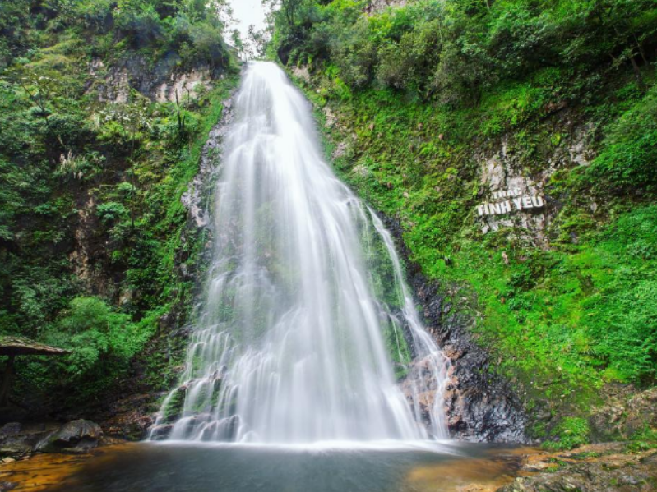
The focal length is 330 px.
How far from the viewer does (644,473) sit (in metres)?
3.77

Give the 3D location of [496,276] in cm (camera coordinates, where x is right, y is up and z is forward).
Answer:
(458, -83, 930)

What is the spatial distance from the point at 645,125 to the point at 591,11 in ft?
13.3

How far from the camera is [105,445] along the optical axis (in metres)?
7.39

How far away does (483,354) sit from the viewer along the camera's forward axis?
8174mm

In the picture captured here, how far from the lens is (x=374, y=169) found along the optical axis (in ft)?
44.9

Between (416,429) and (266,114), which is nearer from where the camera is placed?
(416,429)

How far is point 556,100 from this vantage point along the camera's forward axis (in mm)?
10102

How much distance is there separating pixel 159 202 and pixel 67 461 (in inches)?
364

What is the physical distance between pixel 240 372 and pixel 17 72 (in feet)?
66.1

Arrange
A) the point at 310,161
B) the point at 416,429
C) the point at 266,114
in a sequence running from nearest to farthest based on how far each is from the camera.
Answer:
the point at 416,429 < the point at 310,161 < the point at 266,114

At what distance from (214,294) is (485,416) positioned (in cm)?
825

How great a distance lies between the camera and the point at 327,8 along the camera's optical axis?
67.6ft

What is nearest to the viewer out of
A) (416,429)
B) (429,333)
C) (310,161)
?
(416,429)

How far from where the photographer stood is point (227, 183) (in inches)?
554

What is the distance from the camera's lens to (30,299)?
30.5ft

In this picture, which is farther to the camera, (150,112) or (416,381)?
(150,112)

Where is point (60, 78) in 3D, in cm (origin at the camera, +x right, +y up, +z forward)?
(-1440, 901, 1714)

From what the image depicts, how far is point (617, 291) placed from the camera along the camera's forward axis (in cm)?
732

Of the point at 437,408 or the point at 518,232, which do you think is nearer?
the point at 437,408

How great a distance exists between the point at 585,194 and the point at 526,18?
5.90m

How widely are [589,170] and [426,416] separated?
7.50 meters

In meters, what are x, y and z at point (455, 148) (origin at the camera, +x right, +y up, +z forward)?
(4.42, 3.44, 11.84)
